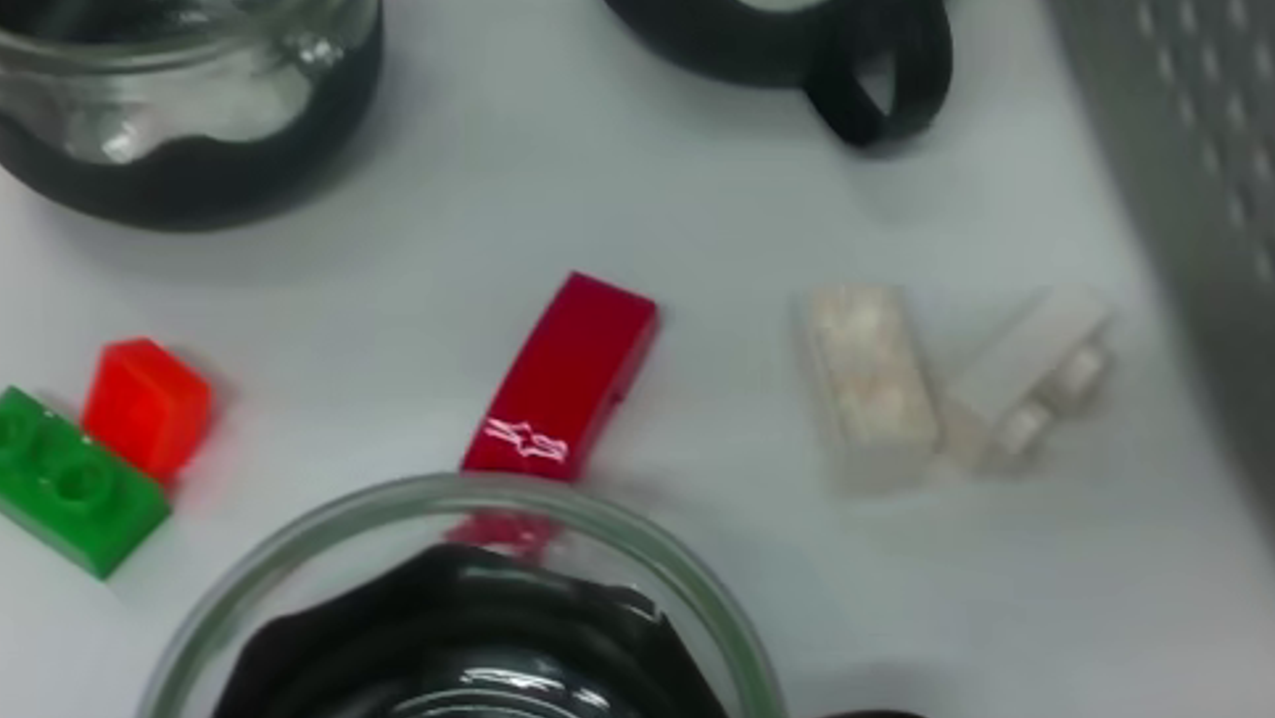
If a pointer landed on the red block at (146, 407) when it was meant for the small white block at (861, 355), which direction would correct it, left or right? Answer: right
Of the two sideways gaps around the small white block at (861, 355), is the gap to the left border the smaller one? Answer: no
